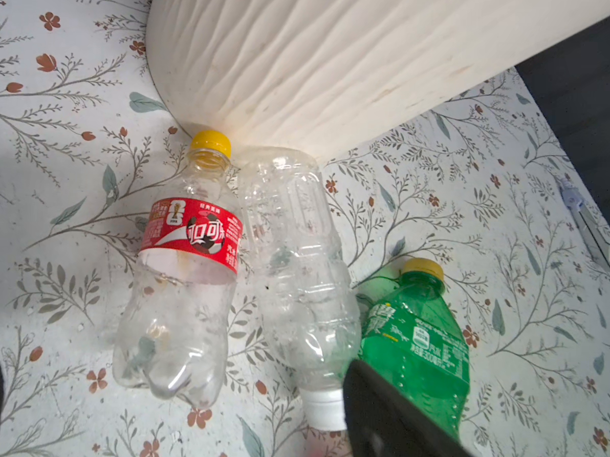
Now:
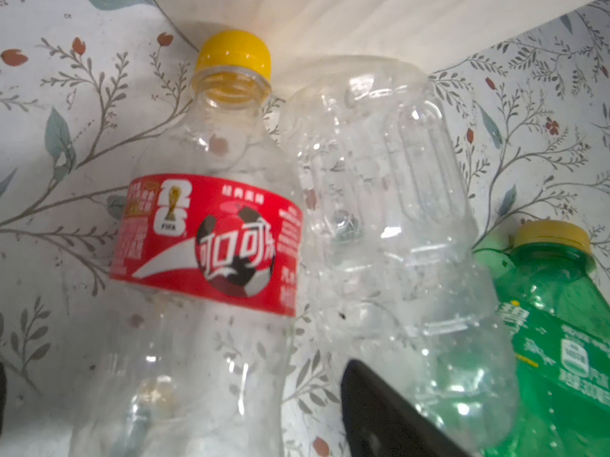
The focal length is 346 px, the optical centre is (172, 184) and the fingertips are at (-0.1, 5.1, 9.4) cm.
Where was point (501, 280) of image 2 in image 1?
[388, 295]
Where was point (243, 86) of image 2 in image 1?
[215, 159]
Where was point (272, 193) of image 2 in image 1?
[224, 209]
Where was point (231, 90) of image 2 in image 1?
[208, 161]
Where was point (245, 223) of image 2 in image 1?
[210, 221]
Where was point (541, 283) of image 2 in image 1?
[408, 295]
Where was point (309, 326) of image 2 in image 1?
[255, 309]
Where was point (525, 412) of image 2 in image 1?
[387, 368]
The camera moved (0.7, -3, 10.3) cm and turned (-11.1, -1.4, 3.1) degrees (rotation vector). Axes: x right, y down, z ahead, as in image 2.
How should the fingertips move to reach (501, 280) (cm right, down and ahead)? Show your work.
In image 1: (388, 295)
Lens distortion: small
Corrected for the turn = (388, 295) rotated by (11.1, 1.4, -3.1) degrees = (395, 214)
Disparity in x = 395 - 501 = -106 px
Pixels from centre = 395 - 172 = 223 px
Depth = (focal length * move right - pixels from centre * move ahead) / disparity = (346 * 0.7 - 223 * 10.3) / (-106) = (242.2 - 2296.9) / (-106) = -2054.7 / (-106) = 19.4 cm
Right of the camera ≈ 18.5 cm
Down from the camera ≈ 5.1 cm
From the fingertips = (right, down, depth) - fingertips = (18.5, 5.1, 19.4) - (-0.1, 5.1, 9.4) = (18.6, 0.0, 10.0) cm
Between the fingers? no
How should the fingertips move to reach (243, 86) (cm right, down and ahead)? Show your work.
In image 1: (215, 159)
Lens distortion: small
Corrected for the turn = (215, 159) rotated by (11.1, 1.4, -3.1) degrees = (222, 87)
Disparity in x = 222 - 243 = -21 px
Pixels from centre = 222 - 172 = 50 px
Depth = (focal length * move right - pixels from centre * move ahead) / disparity = (346 * 0.7 - 50 * 10.3) / (-21) = (242.2 - 515) / (-21) = -272.8 / (-21) = 13.0 cm
Right of the camera ≈ 2.7 cm
Down from the camera ≈ -3.4 cm
From the fingertips = (right, down, depth) - fingertips = (2.7, -3.4, 13.0) - (-0.1, 5.1, 9.4) = (2.8, -8.5, 3.6) cm
Between the fingers? no
